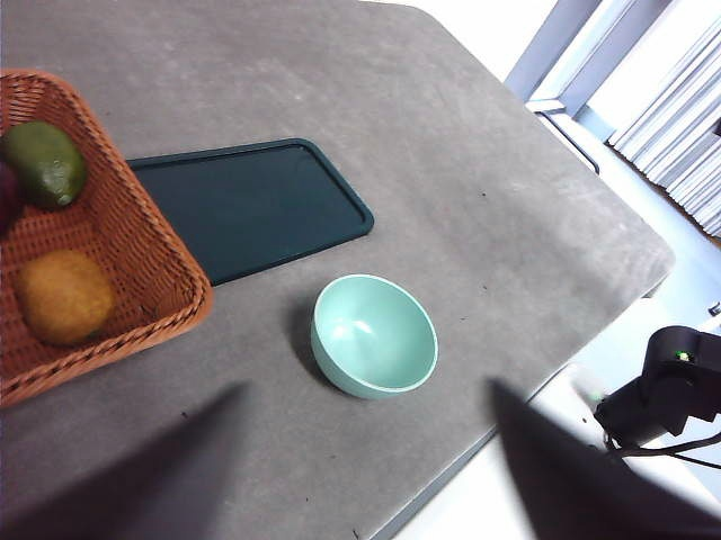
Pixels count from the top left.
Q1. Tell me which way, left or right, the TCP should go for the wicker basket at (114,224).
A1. left

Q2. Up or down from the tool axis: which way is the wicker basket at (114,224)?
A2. down

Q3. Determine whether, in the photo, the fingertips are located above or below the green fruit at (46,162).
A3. below

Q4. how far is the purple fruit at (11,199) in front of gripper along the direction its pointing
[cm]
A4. 27.0cm

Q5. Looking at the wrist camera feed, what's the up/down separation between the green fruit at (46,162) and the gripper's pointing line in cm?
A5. up by 0.9cm

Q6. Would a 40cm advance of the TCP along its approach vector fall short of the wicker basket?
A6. no

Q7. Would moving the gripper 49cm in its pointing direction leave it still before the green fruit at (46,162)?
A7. no

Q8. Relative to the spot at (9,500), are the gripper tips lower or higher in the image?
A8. higher

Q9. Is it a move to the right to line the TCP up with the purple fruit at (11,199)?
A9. no

